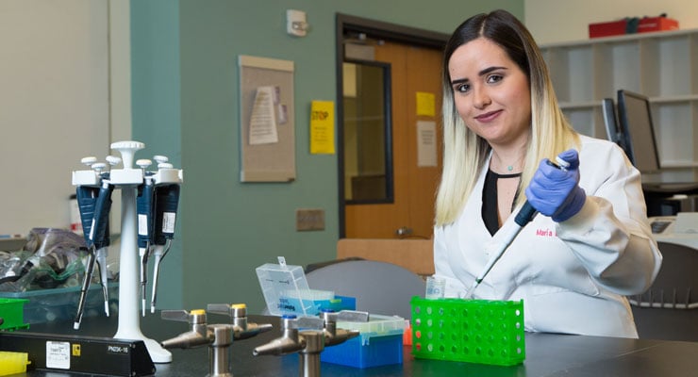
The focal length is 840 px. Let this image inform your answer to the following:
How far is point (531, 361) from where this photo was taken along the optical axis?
50.1 inches

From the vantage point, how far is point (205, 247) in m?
3.60

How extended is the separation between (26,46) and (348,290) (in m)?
1.95

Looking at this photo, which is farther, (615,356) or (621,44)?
(621,44)

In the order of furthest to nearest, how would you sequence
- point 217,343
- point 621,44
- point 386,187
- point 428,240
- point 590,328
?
point 621,44 → point 386,187 → point 428,240 → point 590,328 → point 217,343

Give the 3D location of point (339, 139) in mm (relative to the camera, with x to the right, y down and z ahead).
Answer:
(-49, -247, 4211)

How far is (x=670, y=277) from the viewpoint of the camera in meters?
2.90

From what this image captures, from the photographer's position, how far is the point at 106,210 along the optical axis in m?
1.29

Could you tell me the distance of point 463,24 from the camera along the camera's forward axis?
1.93 meters

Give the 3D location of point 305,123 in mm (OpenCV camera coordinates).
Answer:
(-211, -311, 4059)

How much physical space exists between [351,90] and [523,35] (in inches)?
105

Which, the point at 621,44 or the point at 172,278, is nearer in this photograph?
the point at 172,278

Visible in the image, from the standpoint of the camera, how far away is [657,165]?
13.3 ft

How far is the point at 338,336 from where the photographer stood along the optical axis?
1.13 meters

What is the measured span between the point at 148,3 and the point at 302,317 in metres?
2.83

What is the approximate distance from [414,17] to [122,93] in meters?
1.80

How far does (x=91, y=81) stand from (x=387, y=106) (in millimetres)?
1766

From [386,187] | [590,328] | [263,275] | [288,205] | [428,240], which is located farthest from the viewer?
[386,187]

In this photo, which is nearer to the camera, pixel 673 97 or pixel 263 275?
pixel 263 275

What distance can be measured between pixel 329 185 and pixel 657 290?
5.72 ft

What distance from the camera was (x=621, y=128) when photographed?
3.60 meters

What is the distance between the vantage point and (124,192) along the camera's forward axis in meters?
1.32

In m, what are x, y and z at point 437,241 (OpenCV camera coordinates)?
(0.21, 0.13, 2.05)
